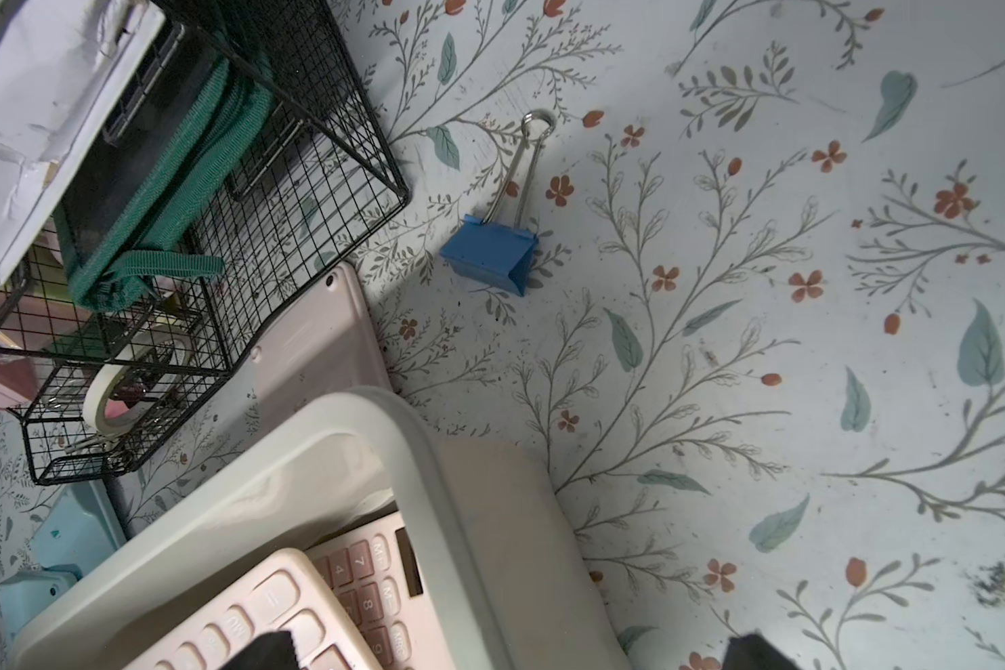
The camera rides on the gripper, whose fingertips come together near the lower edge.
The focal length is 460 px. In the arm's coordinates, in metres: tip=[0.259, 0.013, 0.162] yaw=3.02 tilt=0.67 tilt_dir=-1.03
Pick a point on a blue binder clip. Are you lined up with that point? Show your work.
Blue binder clip: at (491, 252)
Going straight down, the gripper lands at: (646, 517)
Error right in the image ~ -0.083 m
Error up in the image ~ 0.136 m
Image right, in the arm's axes = (cos(yaw), sin(yaw)) = (cos(3.02), sin(3.02)) = (-0.993, 0.121)
Image up, in the arm's axes = (-sin(yaw), cos(yaw)) = (-0.121, -0.993)
Move = error right * image right + error up * image up = -0.083 * (-0.993, 0.121) + 0.136 * (-0.121, -0.993) = (0.066, -0.145) m
Goal = tip + move = (0.259, 0.013) + (0.066, -0.145) = (0.325, -0.132) m
Distance to move = sqrt(0.066**2 + (-0.145)**2) = 0.159 m
Lined up (within 0.02 m)? 0.159 >= 0.02, so no
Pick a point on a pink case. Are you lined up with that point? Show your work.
Pink case: at (311, 337)
Going straight down, the gripper lands at: (646, 517)
Error right in the image ~ -0.235 m
Error up in the image ~ 0.101 m
Image right, in the arm's axes = (cos(yaw), sin(yaw)) = (cos(3.02), sin(3.02)) = (-0.993, 0.121)
Image up, in the arm's axes = (-sin(yaw), cos(yaw)) = (-0.121, -0.993)
Move = error right * image right + error up * image up = -0.235 * (-0.993, 0.121) + 0.101 * (-0.121, -0.993) = (0.221, -0.129) m
Goal = tip + move = (0.259, 0.013) + (0.221, -0.129) = (0.480, -0.116) m
Distance to move = sqrt(0.221**2 + (-0.129)**2) = 0.256 m
Lined up (within 0.02 m)? 0.256 >= 0.02, so no
